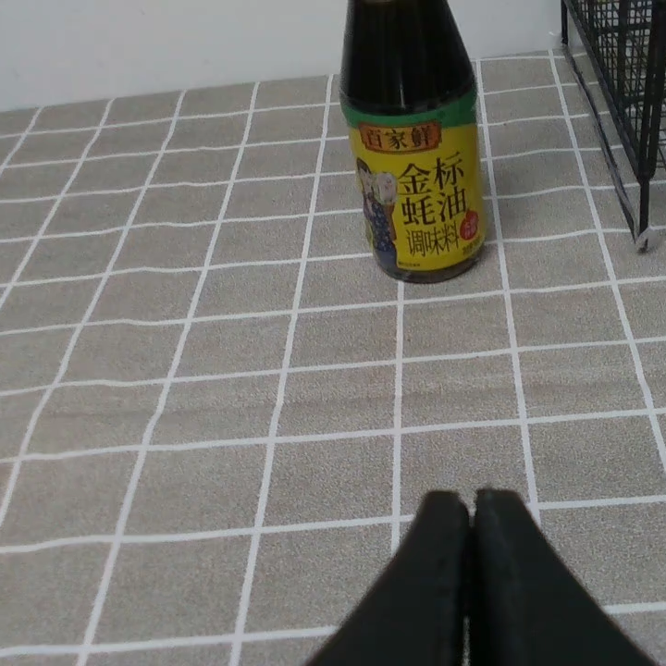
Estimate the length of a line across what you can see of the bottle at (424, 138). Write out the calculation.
Physical size ≈ 5.3 cm
Edge pixels: (350, 143), (477, 135)
Apparent size = √((477 − 350)² + (143 − 135)²) = 127 px
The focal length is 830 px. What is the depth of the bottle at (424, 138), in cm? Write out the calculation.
Distance from the camera = focal length × physical size ÷ apparent size = 830 × 5.3 ÷ 127 = 34.6 cm
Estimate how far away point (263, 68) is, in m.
0.569
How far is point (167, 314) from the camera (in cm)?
38.7
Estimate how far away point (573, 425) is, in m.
0.313
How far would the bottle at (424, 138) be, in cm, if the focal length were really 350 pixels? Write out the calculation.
Distance from the camera = focal length × physical size ÷ apparent size = 350 × 5.3 ÷ 127 = 14.6 cm
